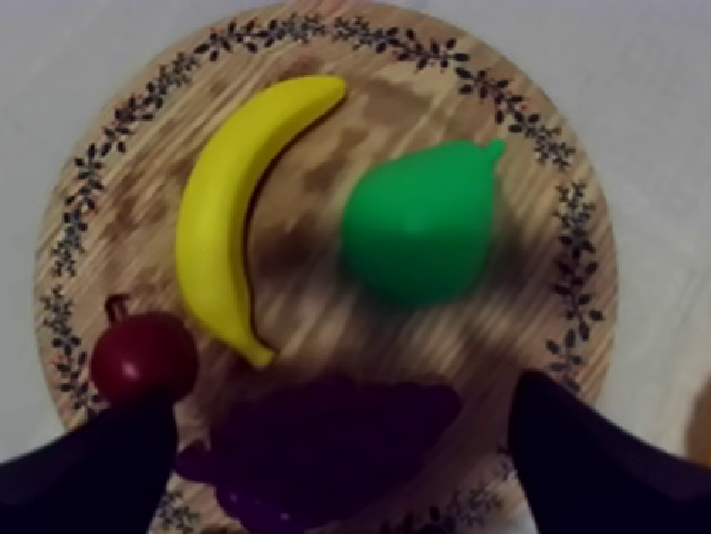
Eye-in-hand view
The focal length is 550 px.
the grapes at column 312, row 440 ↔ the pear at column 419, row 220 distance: 10 cm
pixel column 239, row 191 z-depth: 25 cm
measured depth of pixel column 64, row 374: 26 cm
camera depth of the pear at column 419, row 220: 22 cm
